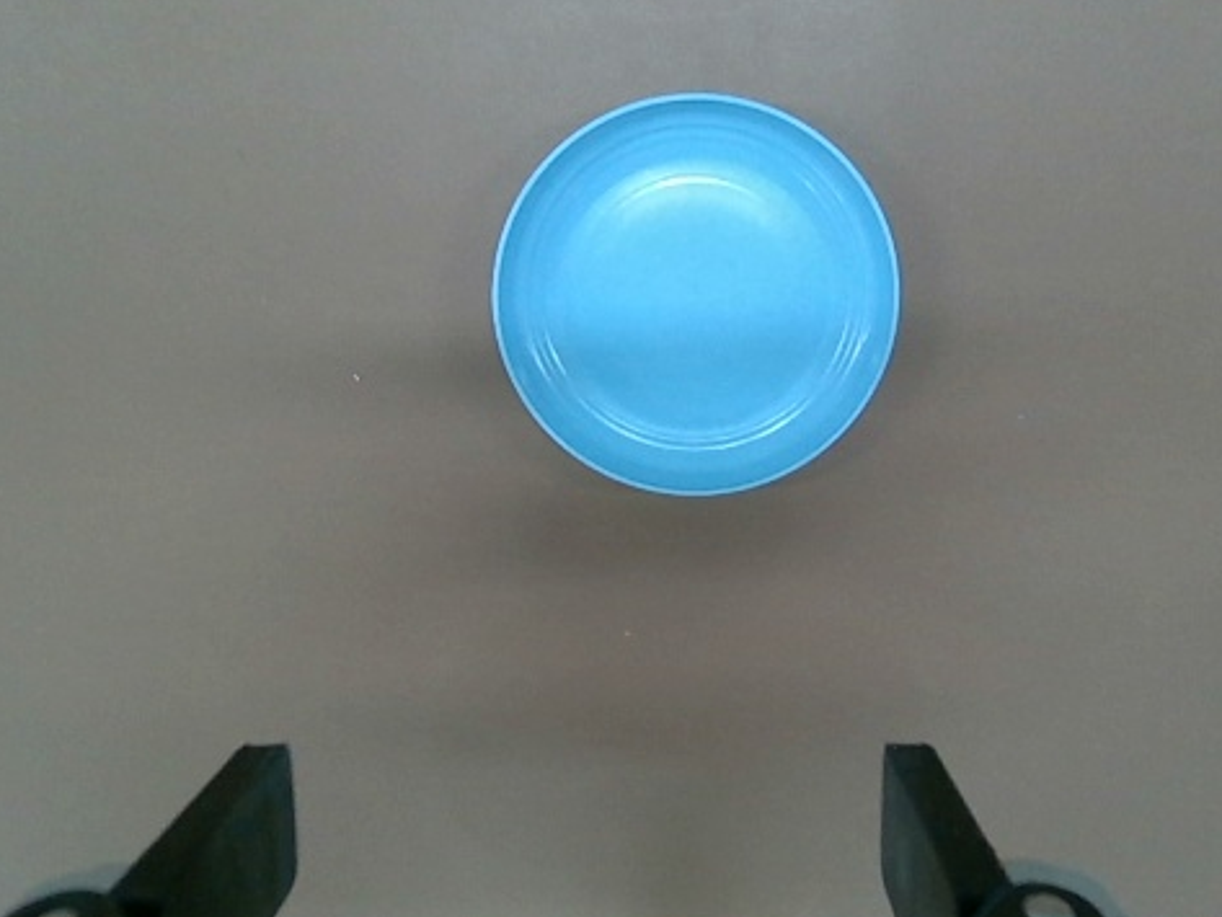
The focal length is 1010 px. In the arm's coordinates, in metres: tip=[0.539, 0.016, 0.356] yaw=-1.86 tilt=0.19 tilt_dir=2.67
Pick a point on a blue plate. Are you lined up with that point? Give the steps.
Blue plate: pixel (698, 133)
Where the gripper would land: (656, 324)
Offset right in the picture ≈ 0.022 m
Offset up in the picture ≈ 0.093 m
Picture right, in the arm's axes = (cos(yaw), sin(yaw)) = (cos(-1.86), sin(-1.86)) = (-0.285, -0.958)
Picture up, in the arm's axes = (-sin(yaw), cos(yaw)) = (0.958, -0.285)
Move = offset right * picture right + offset up * picture up = 0.022 * (-0.285, -0.958) + 0.093 * (0.958, -0.285) = (0.083, -0.048) m
New position = tip + move = (0.539, 0.016) + (0.083, -0.048) = (0.622, -0.032) m
Distance to move = sqrt(0.083^2 + (-0.048)^2) = 0.096 m
Lined up (within 0.02 m)? 0.096 >= 0.02, so no
